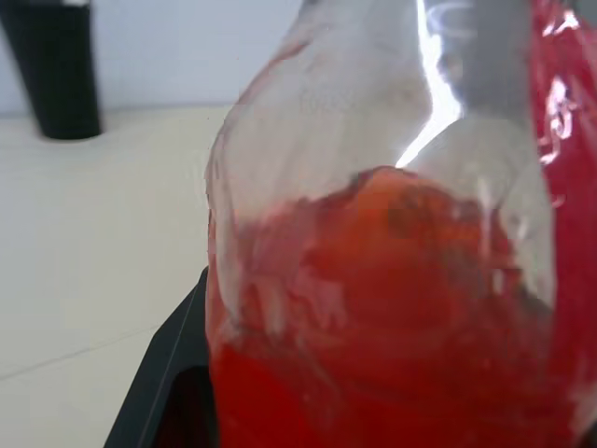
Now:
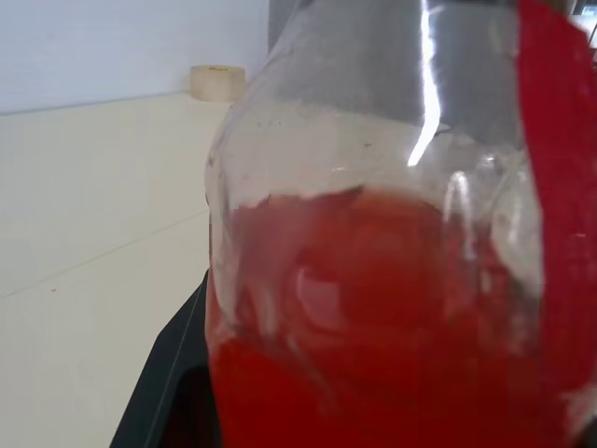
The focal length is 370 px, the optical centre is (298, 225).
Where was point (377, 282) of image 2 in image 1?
on the gripper
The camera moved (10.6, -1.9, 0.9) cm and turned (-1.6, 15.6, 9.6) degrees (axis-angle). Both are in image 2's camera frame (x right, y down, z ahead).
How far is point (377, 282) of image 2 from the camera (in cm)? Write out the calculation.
Same point in image 1: it moves with the camera, so can't triangulate
Estimated depth ≈ 8.1 cm
